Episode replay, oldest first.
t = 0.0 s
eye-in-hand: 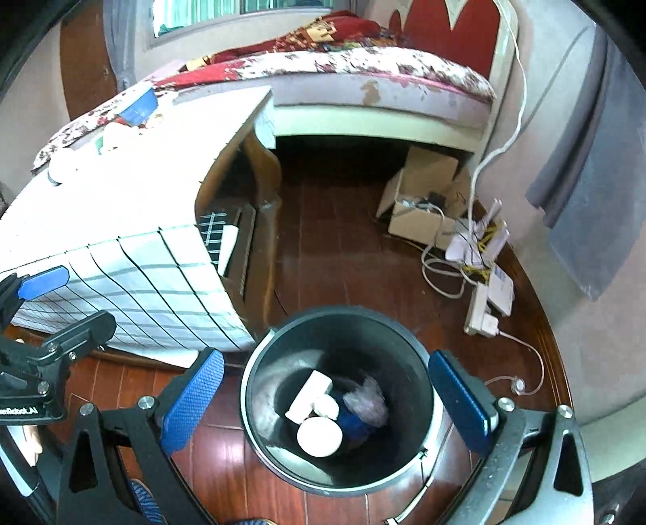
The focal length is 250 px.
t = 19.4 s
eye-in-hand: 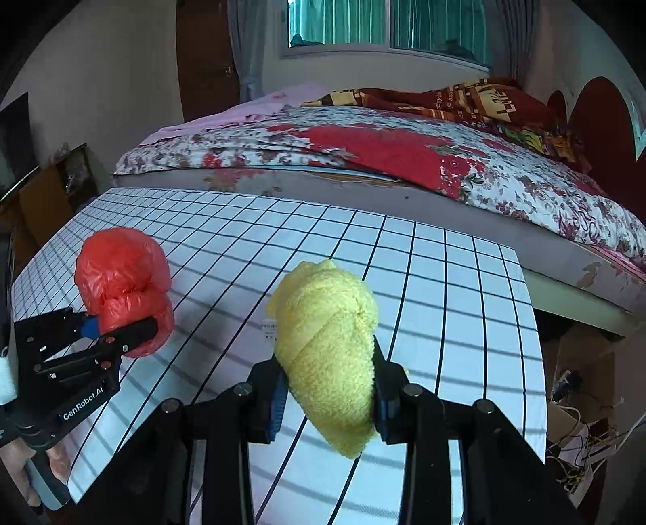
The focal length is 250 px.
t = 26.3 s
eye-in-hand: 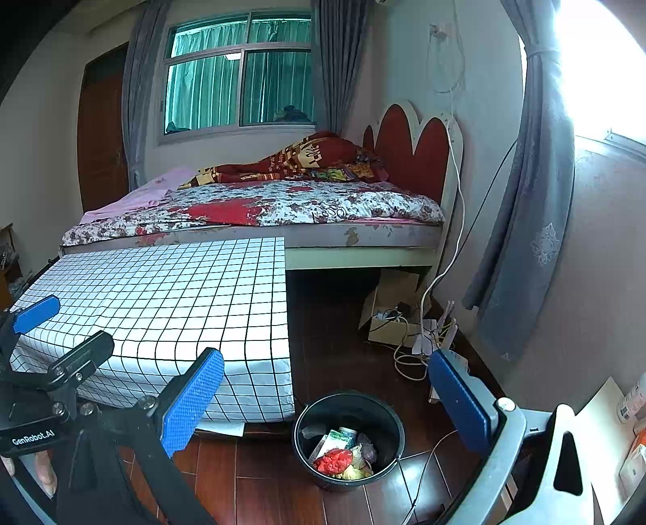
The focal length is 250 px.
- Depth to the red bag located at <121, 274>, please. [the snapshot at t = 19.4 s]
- Approximately 126 millimeters
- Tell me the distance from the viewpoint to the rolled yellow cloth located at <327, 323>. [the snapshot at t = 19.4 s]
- Approximately 94 millimeters
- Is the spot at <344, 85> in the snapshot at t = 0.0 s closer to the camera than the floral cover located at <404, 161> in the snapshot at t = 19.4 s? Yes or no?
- No
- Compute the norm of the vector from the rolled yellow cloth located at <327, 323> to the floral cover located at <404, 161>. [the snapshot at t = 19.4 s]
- Approximately 372 millimeters
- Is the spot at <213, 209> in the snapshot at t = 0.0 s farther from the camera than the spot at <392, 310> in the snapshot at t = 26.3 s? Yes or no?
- No
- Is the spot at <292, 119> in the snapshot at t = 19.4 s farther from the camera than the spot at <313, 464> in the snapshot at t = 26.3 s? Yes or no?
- Yes
